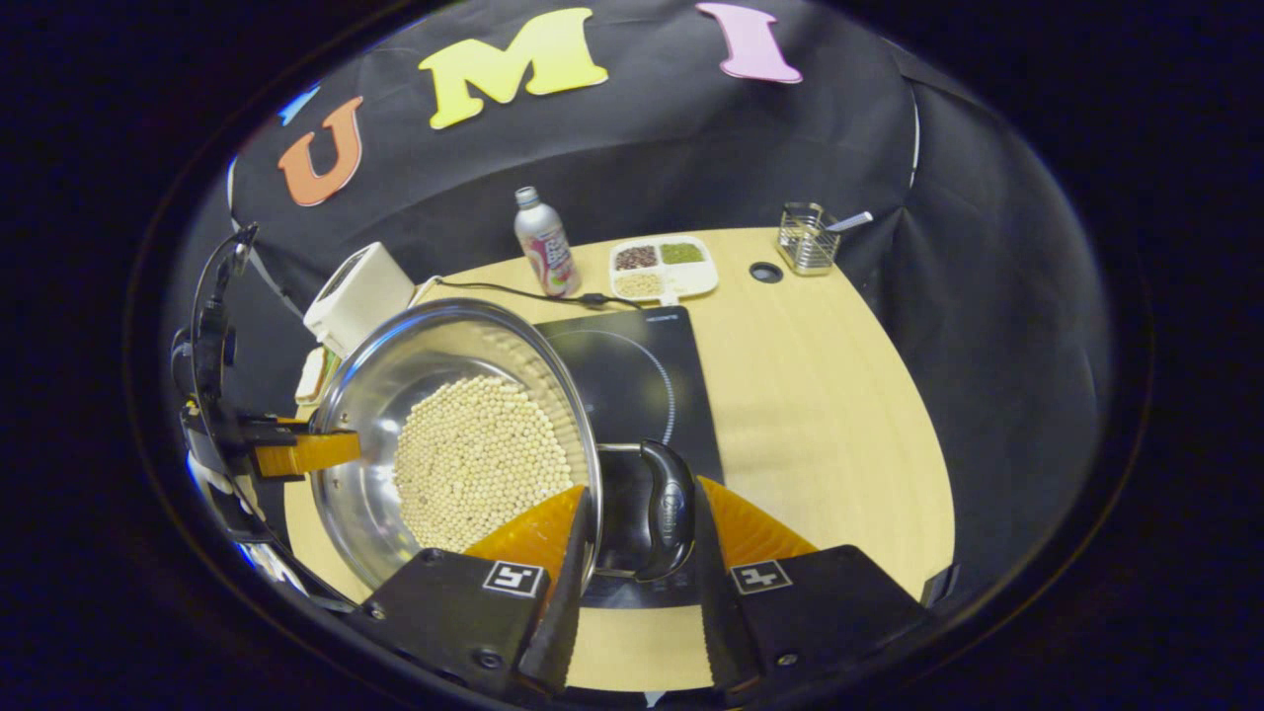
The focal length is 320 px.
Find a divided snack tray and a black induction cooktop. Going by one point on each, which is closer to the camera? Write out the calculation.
Divided snack tray: pixel (691, 277), depth ~ 45.1 cm
Black induction cooktop: pixel (629, 352), depth ~ 34.1 cm
Depths: 34.1 < 45.1
Answer: black induction cooktop
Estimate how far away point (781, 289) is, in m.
0.425
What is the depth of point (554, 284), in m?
0.467
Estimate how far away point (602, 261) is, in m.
0.532
